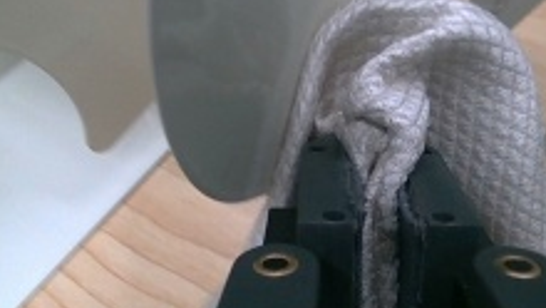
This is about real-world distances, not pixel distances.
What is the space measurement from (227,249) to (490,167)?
99 millimetres

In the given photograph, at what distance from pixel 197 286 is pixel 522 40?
168 millimetres

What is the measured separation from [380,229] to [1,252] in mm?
149

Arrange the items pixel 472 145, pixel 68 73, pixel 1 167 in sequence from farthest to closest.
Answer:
1. pixel 1 167
2. pixel 68 73
3. pixel 472 145

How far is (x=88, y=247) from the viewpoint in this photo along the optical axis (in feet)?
0.614

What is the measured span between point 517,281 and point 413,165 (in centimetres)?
3.4

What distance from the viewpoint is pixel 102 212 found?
195 millimetres

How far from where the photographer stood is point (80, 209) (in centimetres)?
19.6

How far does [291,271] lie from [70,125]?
0.560 ft

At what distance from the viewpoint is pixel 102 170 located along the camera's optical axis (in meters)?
0.205

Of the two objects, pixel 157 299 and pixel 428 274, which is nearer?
pixel 428 274

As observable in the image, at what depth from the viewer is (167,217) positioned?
0.627 feet

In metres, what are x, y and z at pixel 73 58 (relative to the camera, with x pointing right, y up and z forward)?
(-0.055, 0.026, 0.155)

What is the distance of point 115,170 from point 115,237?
28mm

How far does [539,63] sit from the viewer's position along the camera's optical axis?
0.216 meters

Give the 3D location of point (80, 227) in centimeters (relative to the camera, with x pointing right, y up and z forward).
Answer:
(-6.6, -2.5, 19.2)

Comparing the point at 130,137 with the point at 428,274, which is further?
the point at 130,137

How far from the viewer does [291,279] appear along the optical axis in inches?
2.71

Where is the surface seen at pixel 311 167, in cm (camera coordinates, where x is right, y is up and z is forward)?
(0.7, -0.2, 9.4)

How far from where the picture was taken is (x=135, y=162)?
205mm

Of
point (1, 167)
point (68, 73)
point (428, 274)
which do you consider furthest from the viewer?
point (1, 167)

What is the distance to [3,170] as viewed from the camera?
0.209 meters
